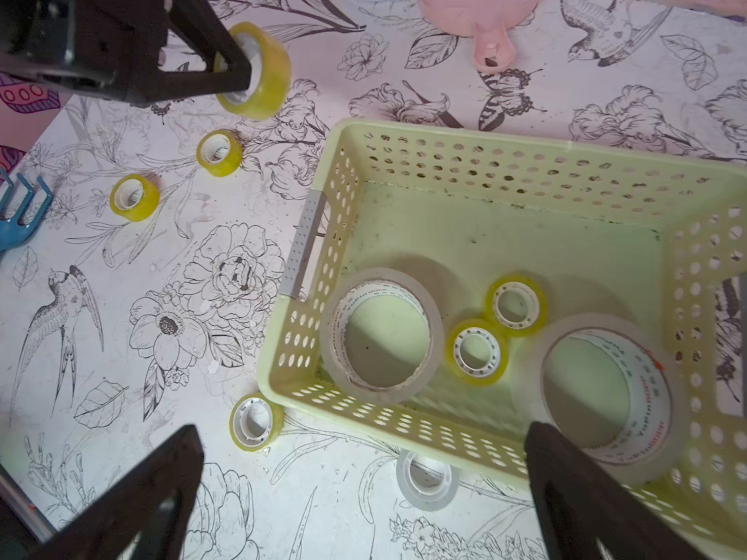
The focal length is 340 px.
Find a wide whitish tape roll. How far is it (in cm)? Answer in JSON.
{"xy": [372, 282], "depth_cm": 27.6}
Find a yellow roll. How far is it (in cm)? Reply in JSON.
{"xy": [134, 198], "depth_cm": 39.9}
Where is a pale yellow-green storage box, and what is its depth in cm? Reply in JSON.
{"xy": [456, 206], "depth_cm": 32.9}
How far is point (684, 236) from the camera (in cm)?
26.5
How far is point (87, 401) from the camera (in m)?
0.34
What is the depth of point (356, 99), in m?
0.39
